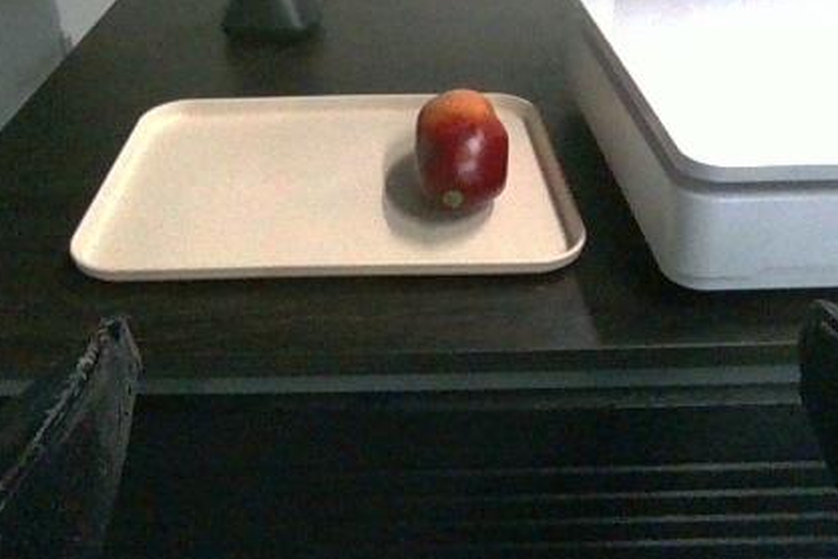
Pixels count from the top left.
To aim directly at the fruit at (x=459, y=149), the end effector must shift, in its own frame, down.
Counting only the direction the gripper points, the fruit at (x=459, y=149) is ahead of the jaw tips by 34 cm.
